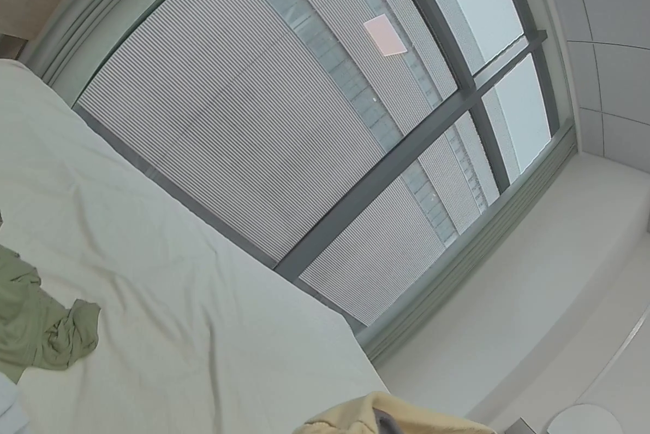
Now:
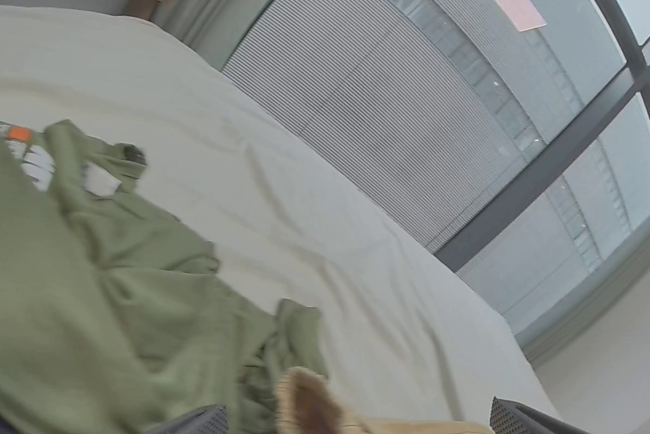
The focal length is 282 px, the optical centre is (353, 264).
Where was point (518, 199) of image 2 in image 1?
[347, 212]
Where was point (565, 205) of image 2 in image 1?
[394, 215]
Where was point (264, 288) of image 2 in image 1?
[67, 293]
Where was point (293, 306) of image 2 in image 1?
[81, 303]
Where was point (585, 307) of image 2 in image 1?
[424, 301]
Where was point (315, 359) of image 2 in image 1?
[88, 332]
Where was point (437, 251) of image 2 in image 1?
[281, 261]
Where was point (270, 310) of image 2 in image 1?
[68, 305]
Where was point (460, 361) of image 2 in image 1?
[243, 347]
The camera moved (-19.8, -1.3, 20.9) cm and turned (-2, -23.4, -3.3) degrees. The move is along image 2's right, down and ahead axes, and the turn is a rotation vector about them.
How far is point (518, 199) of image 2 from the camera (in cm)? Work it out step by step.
In image 1: (347, 212)
Lens distortion: too large to triangulate
Estimated depth ≈ 128.2 cm
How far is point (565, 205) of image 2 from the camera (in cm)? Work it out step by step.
In image 1: (394, 215)
Lens distortion: too large to triangulate
Estimated depth ≈ 132.6 cm
